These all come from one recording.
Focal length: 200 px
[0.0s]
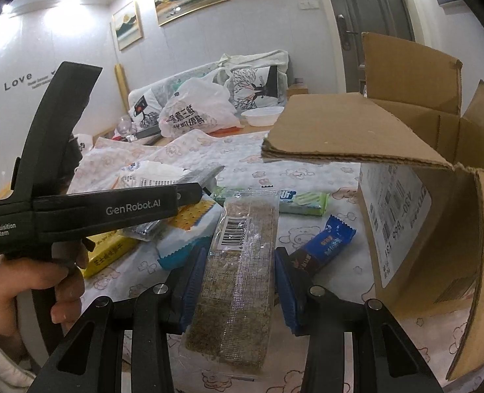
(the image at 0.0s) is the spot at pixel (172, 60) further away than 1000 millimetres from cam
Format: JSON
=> {"estimate": true}
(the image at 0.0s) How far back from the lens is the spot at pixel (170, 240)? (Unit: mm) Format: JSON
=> {"estimate_mm": 150}
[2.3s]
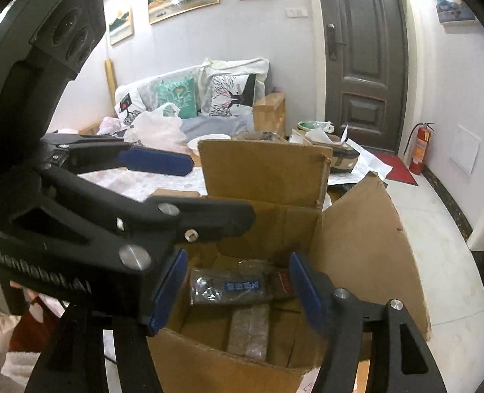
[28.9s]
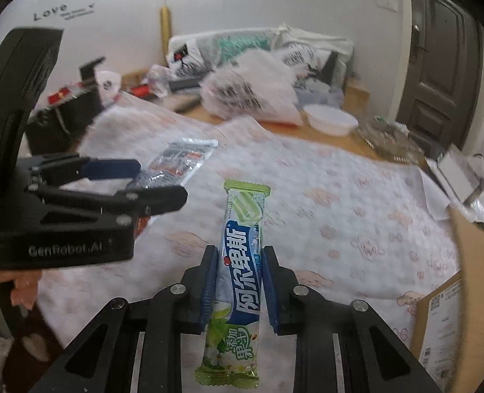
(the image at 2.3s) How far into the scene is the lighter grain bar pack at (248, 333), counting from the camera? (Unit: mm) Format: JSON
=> {"estimate_mm": 187}
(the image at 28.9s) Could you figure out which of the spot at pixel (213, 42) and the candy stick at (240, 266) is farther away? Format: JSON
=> {"estimate": "spot at pixel (213, 42)"}
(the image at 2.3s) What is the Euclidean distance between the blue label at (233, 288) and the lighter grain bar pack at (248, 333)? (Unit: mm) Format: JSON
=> {"estimate_mm": 58}
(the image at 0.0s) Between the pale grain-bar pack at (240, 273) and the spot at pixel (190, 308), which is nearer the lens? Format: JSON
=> {"estimate": "spot at pixel (190, 308)"}
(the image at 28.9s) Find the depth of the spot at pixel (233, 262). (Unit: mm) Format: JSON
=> {"estimate_mm": 113}
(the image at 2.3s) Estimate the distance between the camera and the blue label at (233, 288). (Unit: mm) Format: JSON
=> {"estimate_mm": 218}
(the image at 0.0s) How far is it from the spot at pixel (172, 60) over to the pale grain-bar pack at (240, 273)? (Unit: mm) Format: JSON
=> {"estimate_mm": 2238}
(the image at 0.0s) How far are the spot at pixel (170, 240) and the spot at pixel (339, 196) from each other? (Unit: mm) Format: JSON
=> {"estimate_mm": 188}
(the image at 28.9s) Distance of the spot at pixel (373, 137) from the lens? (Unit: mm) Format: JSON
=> {"estimate_mm": 383}
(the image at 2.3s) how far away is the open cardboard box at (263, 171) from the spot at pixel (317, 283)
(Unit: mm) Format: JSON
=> {"estimate_mm": 137}
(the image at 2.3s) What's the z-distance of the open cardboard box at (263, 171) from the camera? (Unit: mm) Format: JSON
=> {"estimate_mm": 202}
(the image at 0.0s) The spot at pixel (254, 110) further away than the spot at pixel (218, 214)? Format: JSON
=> {"estimate": true}
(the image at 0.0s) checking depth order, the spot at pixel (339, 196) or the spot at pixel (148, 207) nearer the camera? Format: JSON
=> {"estimate": "spot at pixel (148, 207)"}
